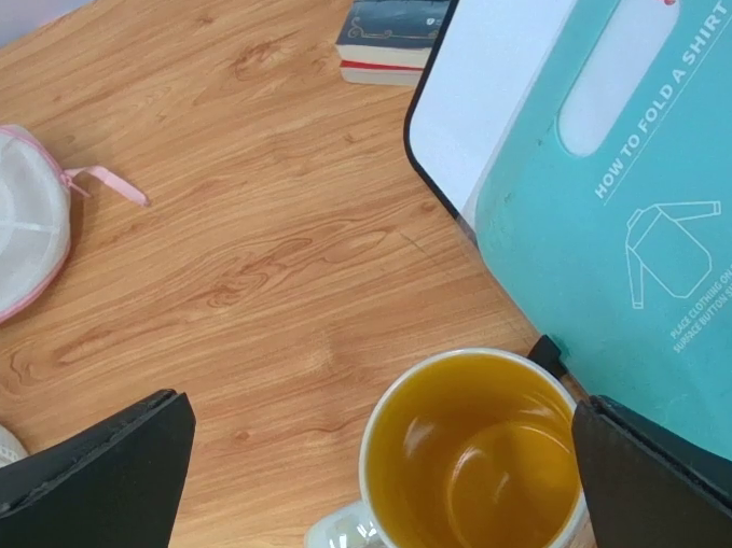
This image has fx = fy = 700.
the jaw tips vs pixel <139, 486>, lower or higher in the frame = Higher.
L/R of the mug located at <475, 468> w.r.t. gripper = Right.
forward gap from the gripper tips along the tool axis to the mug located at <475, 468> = 9.0 centimetres.
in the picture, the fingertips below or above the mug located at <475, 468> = Above.
